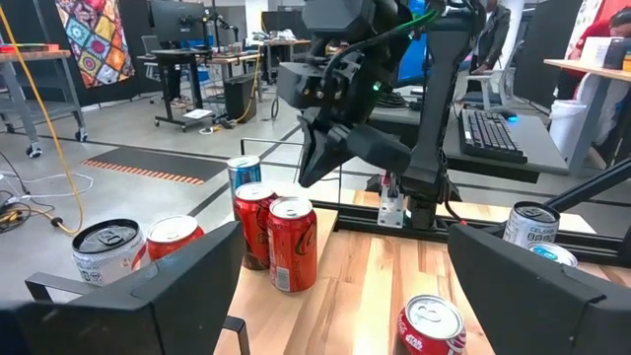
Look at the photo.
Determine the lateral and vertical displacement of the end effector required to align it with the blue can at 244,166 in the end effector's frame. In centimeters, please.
Left by 12.9cm, down by 9.5cm.
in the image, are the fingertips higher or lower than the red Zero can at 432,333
Higher.
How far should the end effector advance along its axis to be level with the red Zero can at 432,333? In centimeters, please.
About 13.0cm.
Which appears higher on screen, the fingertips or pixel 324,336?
The fingertips.
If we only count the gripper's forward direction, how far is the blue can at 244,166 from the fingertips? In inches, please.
About 15.1in.
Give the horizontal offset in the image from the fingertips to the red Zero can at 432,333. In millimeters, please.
Right by 94mm.
